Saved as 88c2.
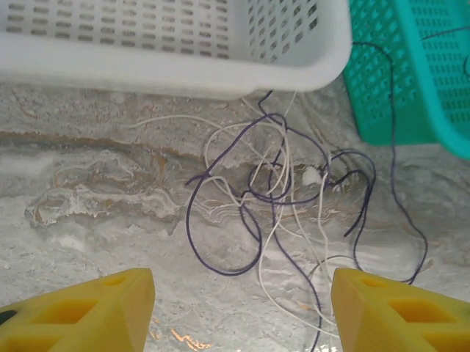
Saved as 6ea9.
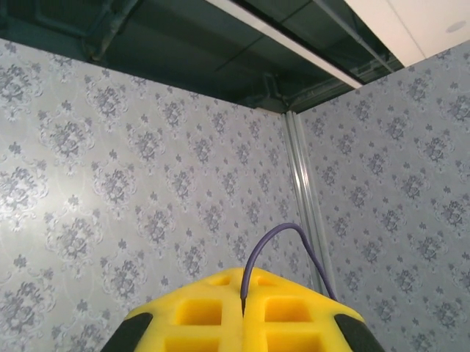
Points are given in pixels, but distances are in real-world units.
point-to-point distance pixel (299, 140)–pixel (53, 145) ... 568 millimetres.
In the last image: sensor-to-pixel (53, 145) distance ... 362 millimetres.
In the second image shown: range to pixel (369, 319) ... 658 millimetres.
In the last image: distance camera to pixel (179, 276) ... 452 millimetres.
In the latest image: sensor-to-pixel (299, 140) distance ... 765 millimetres.
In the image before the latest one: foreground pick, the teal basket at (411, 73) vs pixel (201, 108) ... The teal basket at (411, 73).
